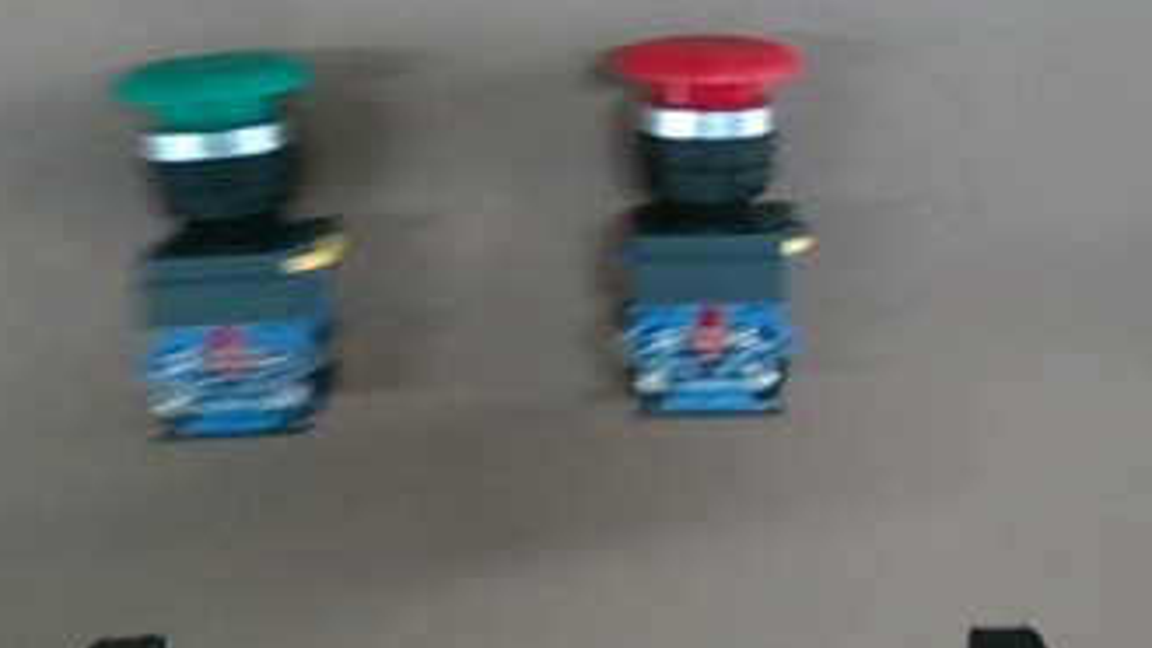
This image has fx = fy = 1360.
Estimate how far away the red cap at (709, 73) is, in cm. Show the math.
Physical size ≈ 3.6 cm
Opposite edges: (621, 73), (793, 73)
Size in the image = 793 - 621 = 172 px
Depth = focal length · physical size / size in the image = 1360 · 3.6 / 172 = 28.5 cm
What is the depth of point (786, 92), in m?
0.305
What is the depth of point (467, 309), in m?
0.311
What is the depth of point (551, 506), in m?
0.319
